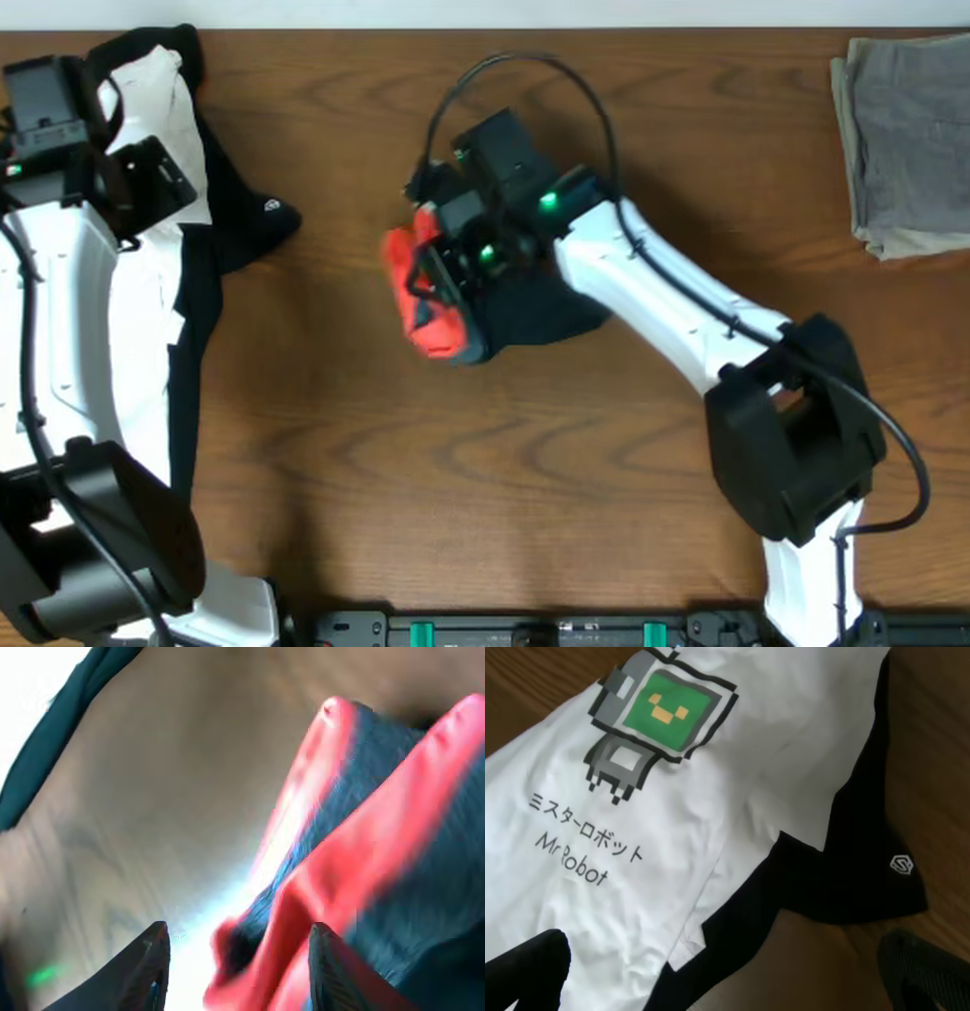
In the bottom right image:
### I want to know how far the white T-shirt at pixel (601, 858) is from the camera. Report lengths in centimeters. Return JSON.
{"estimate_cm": 25.8}

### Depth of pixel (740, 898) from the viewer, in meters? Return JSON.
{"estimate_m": 0.259}

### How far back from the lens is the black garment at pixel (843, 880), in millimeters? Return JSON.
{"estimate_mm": 258}

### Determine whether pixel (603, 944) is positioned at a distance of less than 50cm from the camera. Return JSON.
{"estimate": true}

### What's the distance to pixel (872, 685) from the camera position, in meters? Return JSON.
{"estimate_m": 0.268}

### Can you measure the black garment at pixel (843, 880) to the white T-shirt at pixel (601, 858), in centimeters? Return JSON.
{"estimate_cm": 19.1}

